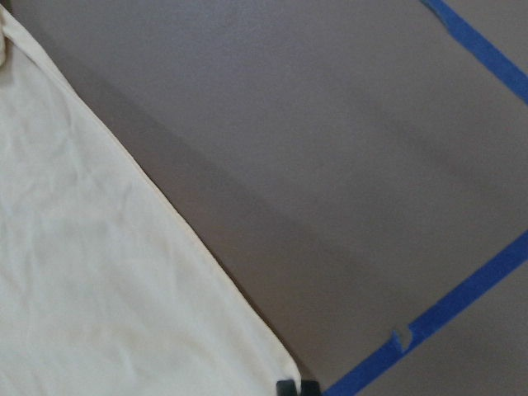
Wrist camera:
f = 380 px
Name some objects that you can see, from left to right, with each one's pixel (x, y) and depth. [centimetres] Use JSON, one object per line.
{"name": "blue tape strip", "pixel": [499, 64], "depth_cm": 19.0}
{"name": "blue tape strip", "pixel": [514, 255], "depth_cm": 18.1}

